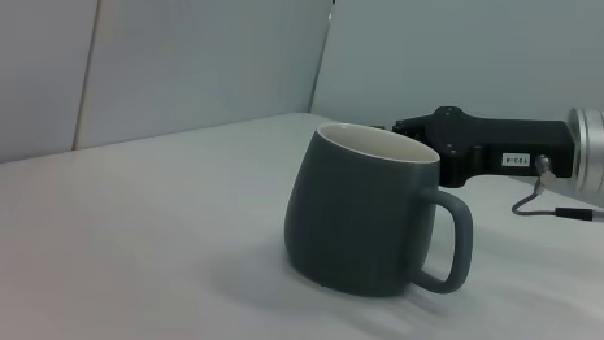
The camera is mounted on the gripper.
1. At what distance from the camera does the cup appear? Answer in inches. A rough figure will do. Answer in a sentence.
It's about 19 in away.
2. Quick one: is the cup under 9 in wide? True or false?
True.
